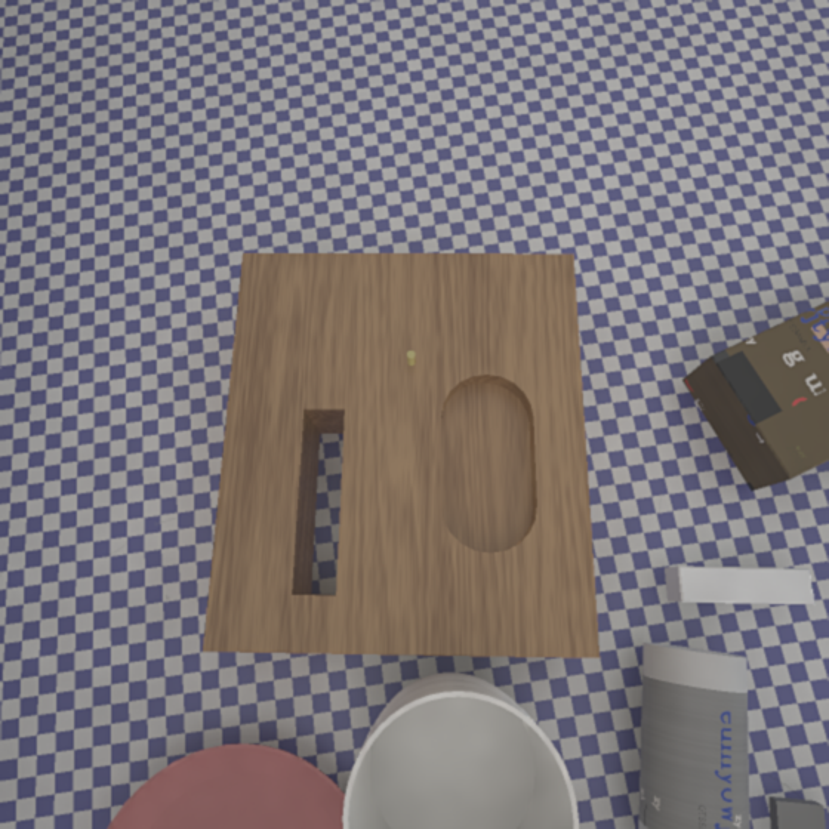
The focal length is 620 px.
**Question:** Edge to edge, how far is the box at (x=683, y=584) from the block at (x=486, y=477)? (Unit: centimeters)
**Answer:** 5.1

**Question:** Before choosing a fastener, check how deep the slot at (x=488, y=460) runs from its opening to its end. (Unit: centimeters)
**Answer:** 1.3

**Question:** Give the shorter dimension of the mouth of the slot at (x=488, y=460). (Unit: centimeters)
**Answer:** 4.6

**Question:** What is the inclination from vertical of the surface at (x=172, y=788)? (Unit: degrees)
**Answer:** 61

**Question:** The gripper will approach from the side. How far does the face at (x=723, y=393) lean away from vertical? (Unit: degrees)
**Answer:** 0

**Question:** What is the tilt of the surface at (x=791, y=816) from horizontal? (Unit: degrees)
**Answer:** 0

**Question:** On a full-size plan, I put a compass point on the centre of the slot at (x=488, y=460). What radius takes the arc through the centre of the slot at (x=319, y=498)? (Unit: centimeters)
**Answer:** 8.4

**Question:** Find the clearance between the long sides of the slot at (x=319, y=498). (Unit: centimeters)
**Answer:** 2.1

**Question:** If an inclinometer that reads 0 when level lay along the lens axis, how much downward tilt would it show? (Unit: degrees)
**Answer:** 74

